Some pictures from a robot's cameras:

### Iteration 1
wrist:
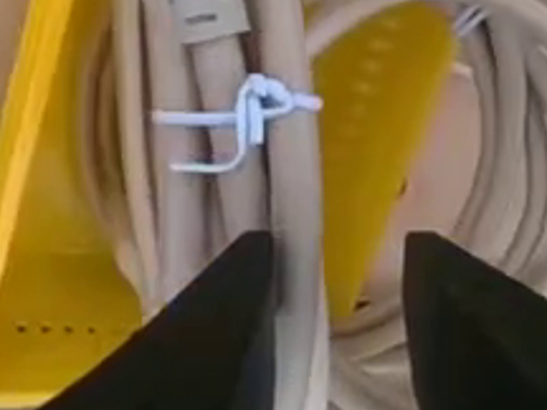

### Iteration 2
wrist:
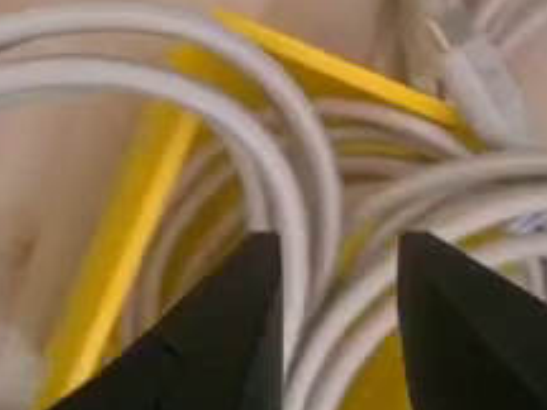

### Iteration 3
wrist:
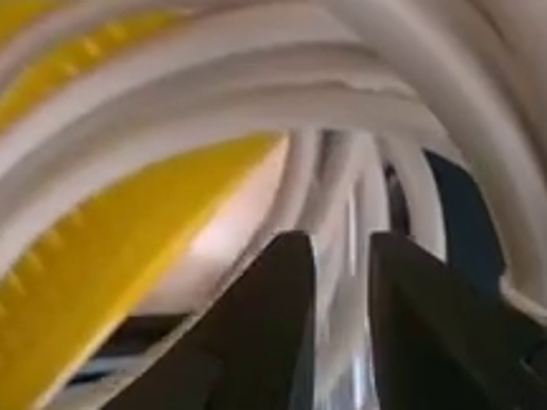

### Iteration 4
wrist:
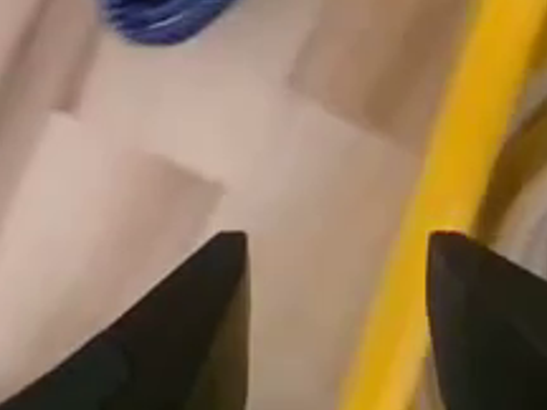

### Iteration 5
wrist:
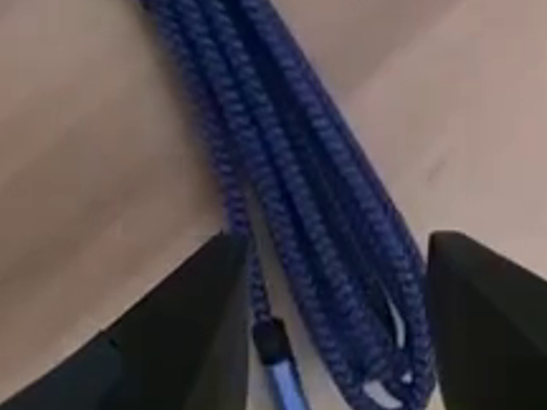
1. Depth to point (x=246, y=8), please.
5.3 in.
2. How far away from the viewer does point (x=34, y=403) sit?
2.5 in.
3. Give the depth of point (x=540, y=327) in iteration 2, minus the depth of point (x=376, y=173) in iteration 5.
-2.6 in.
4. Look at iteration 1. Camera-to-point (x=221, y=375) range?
2.7 in.
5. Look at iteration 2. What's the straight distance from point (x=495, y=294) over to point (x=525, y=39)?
9.2 in.
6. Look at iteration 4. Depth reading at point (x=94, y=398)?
2.5 in.
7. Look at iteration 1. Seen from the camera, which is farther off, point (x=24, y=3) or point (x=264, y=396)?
Point (x=24, y=3).
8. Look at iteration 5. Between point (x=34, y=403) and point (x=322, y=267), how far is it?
3.3 in.
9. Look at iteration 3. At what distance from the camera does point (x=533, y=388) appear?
2.6 in.
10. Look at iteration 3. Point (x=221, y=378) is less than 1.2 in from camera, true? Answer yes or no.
No.
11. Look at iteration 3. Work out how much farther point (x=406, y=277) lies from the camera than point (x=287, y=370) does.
0.8 in.
